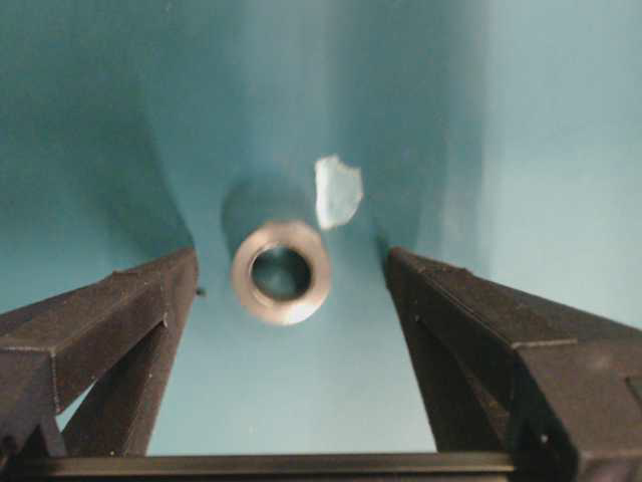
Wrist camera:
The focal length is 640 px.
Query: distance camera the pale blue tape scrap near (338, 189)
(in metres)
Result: approximately 0.155 m
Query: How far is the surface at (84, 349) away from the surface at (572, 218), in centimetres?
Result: approximately 11.8 cm
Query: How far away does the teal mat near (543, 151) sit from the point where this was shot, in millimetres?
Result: approximately 153 mm
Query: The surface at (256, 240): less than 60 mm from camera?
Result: no
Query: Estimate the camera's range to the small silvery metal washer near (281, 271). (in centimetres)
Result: approximately 15.9 cm
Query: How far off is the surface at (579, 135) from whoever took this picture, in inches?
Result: approximately 6.0 in
